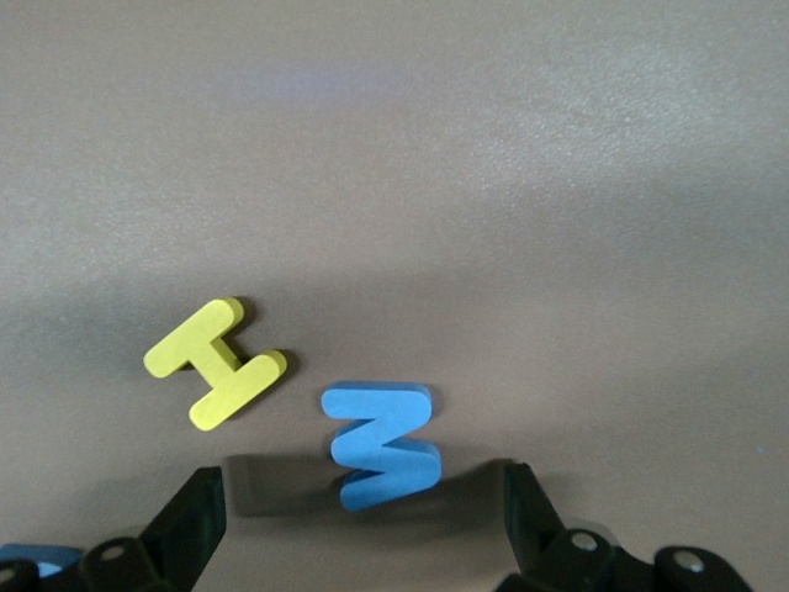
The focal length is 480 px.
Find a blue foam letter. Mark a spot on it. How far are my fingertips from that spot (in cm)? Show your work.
Where the fingertips would meet: pixel (365, 471), depth ≈ 16.4 cm
Blue foam letter: pixel (398, 465), depth ≈ 14.5 cm
Forward = object depth - fingertip depth = 14.5 - 16.4 = -1.9 cm
Right of the fingertips ≈ 1.1 cm
Down from the fingertips ≈ -0.9 cm
Total distance = √(forward² + right² + down²) = √((-1.9)² + 1.1² + (-0.9)²) = 2.4 cm
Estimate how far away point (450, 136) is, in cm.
13.7
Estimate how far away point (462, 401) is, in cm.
14.7
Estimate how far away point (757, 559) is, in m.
0.152
